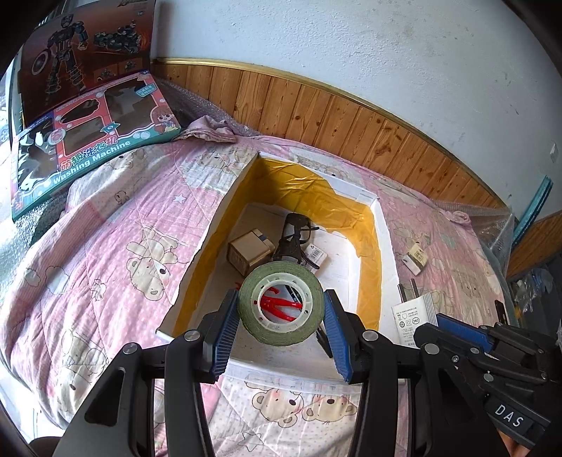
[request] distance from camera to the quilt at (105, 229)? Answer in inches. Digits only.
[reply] 11.5
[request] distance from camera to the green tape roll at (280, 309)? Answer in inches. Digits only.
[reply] 11.6
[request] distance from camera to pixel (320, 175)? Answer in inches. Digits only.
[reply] 13.6
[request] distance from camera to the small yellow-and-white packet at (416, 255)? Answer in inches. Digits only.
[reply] 17.0
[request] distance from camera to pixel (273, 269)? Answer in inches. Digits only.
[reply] 4.8
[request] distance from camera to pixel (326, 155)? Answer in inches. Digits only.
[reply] 25.5
